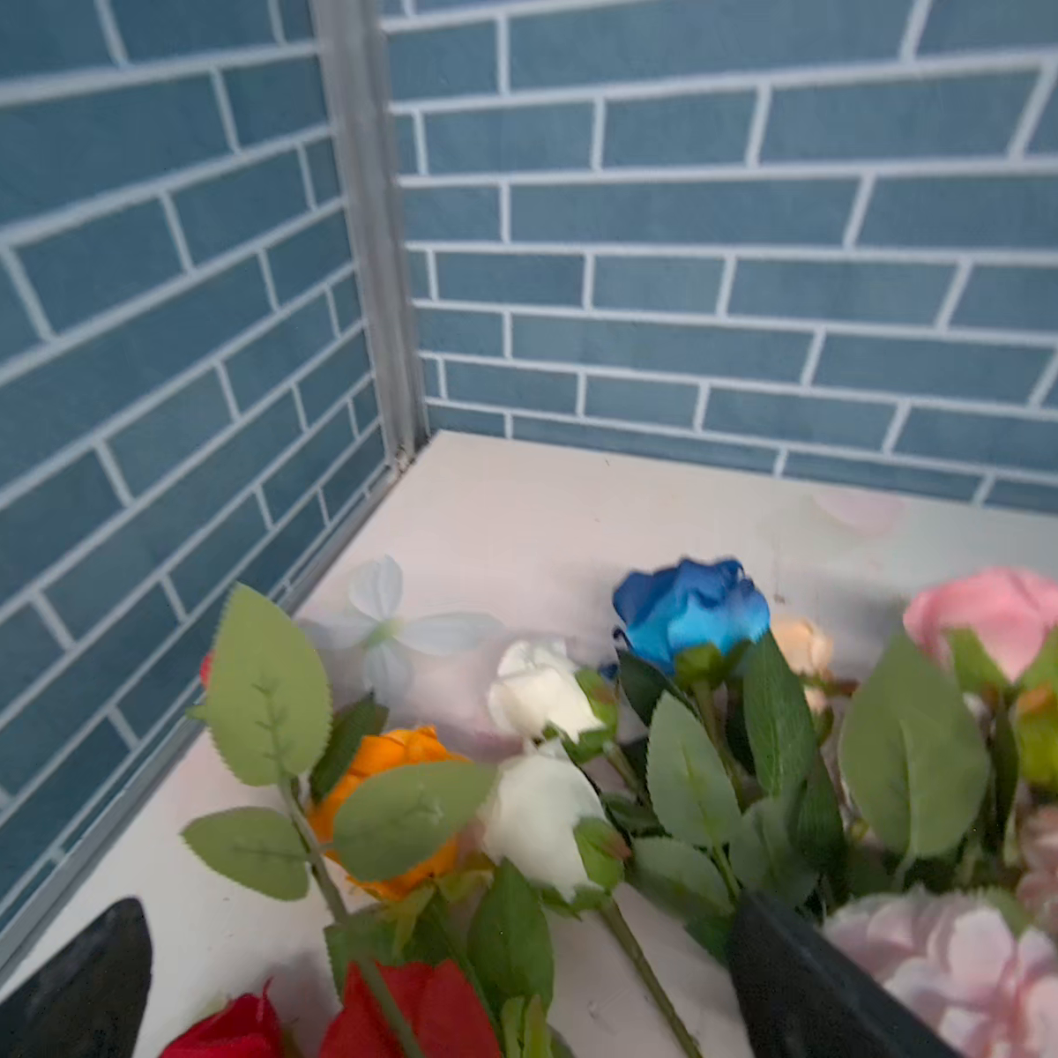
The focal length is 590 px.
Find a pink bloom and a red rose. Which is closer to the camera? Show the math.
Pink bloom: pixel (1009, 604), depth ≈ 24.0 cm
Red rose: pixel (439, 1004), depth ≈ 18.5 cm
Comparison: 18.5 < 24.0
Answer: red rose
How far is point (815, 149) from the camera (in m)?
0.34
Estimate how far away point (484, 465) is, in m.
0.50
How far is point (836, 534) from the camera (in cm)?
38.5
